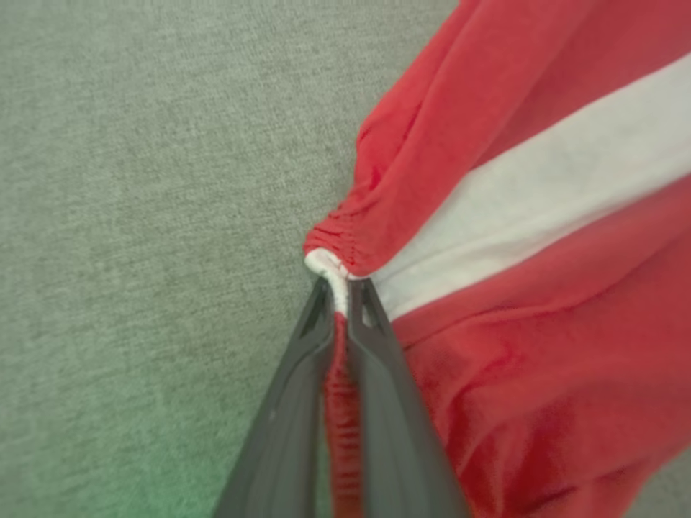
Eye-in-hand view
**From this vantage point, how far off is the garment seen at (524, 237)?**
103 mm

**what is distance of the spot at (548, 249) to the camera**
103 mm

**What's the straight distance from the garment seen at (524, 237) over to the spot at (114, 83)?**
144 mm

